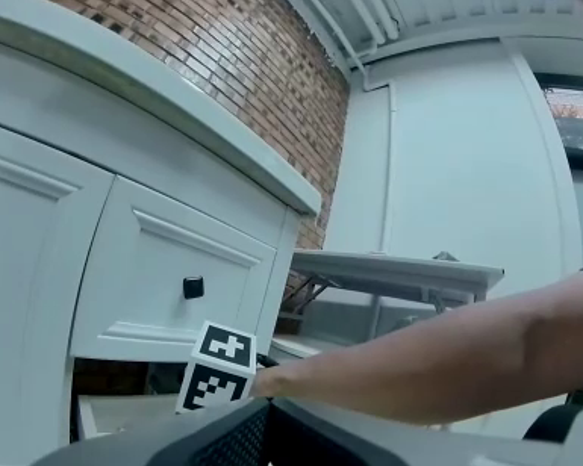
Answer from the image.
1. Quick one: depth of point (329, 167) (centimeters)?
Roughly 145.4 centimetres.
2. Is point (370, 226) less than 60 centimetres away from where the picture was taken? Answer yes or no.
No.
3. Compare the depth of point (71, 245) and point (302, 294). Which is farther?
Point (302, 294).
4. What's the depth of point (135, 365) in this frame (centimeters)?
Roughly 53.5 centimetres.
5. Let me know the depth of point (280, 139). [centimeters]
Roughly 111.9 centimetres.
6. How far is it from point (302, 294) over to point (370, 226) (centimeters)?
Roughly 54.5 centimetres.
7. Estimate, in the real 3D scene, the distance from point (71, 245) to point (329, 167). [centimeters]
Roughly 141.9 centimetres.
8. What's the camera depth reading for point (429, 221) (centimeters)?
Roughly 110.3 centimetres.
